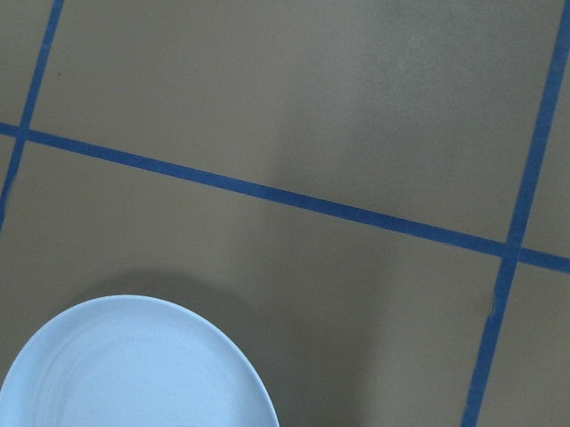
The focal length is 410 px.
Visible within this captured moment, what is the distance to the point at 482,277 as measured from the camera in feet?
0.93

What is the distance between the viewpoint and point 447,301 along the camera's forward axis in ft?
0.94

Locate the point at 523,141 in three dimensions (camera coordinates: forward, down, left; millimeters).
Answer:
(283, -48, -163)

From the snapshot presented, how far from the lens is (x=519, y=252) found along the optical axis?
280mm

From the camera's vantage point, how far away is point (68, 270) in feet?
1.12

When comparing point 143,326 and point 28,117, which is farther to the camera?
point 28,117

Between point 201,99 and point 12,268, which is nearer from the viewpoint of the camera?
point 201,99

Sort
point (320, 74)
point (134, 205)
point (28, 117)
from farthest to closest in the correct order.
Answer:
point (28, 117) → point (134, 205) → point (320, 74)

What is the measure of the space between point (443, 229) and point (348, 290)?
79 millimetres

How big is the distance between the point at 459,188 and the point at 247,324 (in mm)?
183

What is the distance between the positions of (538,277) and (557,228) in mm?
36

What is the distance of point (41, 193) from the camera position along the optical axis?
0.35 meters

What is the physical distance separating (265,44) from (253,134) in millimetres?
72

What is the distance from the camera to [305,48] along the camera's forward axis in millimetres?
314

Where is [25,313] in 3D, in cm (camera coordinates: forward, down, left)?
(34.6, 8.6, 22.0)

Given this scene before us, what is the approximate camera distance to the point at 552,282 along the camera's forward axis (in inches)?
10.84

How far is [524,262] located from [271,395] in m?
0.20

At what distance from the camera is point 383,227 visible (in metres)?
0.30

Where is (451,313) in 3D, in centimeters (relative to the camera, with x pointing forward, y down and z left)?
(28.6, 7.0, -11.5)

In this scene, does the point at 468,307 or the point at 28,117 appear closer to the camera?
the point at 468,307

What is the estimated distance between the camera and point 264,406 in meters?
0.28

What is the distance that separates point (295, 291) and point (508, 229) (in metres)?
0.15

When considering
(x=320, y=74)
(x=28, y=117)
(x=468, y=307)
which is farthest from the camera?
(x=28, y=117)
